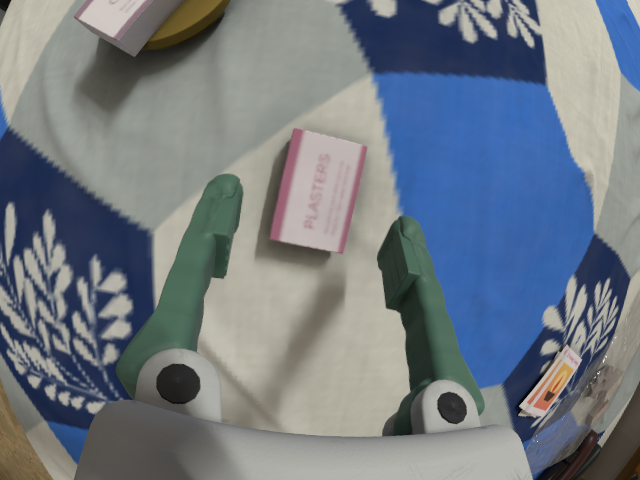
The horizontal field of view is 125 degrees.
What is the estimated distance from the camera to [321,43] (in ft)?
0.526

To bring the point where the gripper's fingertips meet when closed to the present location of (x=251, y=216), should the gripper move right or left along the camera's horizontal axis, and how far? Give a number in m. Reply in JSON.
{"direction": "left", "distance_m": 0.039}

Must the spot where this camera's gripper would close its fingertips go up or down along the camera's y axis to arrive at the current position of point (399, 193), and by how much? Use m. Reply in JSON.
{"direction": "up", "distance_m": 0.022}

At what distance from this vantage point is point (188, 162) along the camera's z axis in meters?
0.162

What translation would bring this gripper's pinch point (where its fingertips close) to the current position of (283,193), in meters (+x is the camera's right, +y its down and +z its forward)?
(-0.017, -0.017, 0.017)

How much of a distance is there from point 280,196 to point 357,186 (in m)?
0.042

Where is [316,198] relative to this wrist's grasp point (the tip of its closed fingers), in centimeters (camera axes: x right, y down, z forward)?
(0.0, -1.4, 2.0)

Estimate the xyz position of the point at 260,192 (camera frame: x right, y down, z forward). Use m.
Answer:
(-0.036, -0.028, 0.171)

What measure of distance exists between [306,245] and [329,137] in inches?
2.36

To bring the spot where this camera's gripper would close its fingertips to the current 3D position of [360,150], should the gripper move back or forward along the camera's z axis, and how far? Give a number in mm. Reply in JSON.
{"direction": "forward", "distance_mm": 19}

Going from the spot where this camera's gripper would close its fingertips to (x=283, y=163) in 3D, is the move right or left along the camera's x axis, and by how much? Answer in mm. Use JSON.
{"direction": "left", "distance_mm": 19}

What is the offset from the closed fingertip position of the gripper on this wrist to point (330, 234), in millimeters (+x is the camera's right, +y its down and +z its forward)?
(8, 5, 24)

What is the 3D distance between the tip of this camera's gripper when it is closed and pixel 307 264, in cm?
5.2

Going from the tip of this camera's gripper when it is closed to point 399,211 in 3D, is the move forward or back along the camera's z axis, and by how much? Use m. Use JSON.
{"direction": "forward", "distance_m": 0.049}

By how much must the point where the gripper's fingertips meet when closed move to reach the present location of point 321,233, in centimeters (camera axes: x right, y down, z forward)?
(0.3, 0.4, 2.4)

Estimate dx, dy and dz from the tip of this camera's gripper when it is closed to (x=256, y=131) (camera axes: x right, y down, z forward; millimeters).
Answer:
(-36, -57, 29)

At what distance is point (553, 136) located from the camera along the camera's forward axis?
19.4cm

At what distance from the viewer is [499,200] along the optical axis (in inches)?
7.63

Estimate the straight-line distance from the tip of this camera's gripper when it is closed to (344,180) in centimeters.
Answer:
3.6

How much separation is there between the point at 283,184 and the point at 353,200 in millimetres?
39
